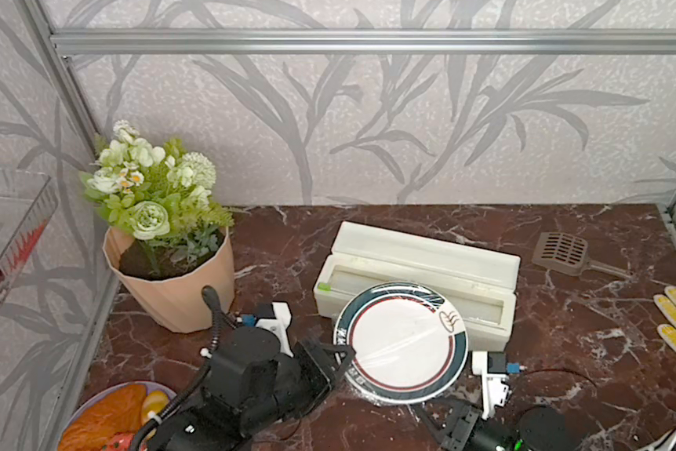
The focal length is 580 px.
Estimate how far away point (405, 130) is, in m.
1.13
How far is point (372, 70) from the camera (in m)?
1.03
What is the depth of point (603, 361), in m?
1.00
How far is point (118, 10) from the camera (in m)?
0.94
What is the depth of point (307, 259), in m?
1.15
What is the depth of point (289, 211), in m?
1.23
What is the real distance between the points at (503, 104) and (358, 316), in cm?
53.3
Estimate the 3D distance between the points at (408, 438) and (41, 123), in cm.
80.4
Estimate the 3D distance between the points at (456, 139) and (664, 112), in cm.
39.5
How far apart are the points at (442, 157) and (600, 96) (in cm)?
31.5
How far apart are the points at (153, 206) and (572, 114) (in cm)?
77.3
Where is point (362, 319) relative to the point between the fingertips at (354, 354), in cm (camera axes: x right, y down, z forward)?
1.1, -4.4, 3.4
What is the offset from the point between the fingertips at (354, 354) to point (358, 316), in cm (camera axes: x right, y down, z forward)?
0.5, -4.8, 3.3
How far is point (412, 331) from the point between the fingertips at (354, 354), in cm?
8.8
